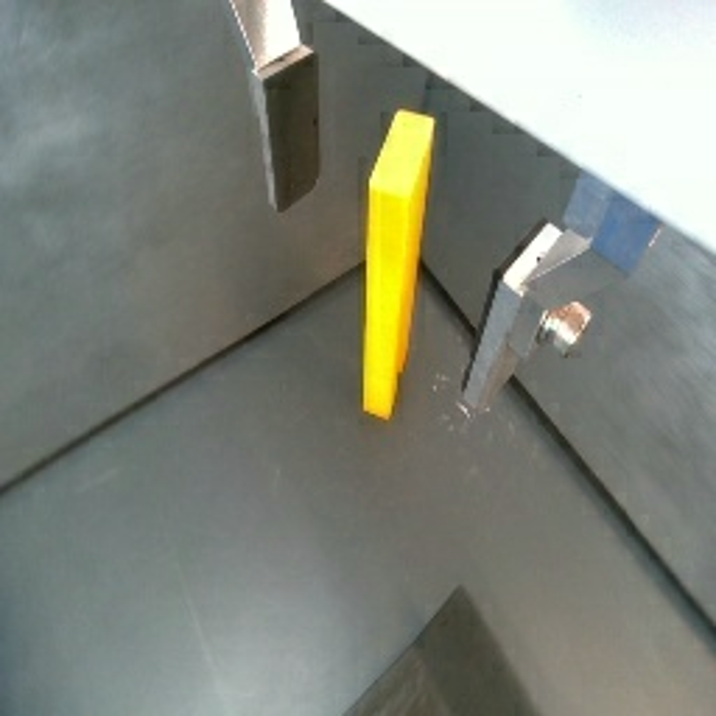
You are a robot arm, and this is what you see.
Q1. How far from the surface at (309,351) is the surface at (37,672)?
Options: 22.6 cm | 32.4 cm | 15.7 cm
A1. 22.6 cm

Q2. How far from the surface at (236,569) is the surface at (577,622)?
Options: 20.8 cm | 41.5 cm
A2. 20.8 cm

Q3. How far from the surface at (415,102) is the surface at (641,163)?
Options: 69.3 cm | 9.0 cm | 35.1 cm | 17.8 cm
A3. 35.1 cm

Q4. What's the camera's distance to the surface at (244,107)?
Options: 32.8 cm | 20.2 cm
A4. 32.8 cm

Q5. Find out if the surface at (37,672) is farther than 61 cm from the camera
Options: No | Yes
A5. No

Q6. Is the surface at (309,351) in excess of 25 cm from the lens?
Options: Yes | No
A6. Yes

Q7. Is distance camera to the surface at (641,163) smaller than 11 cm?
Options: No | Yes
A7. Yes

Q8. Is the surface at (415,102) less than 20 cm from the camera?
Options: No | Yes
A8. No

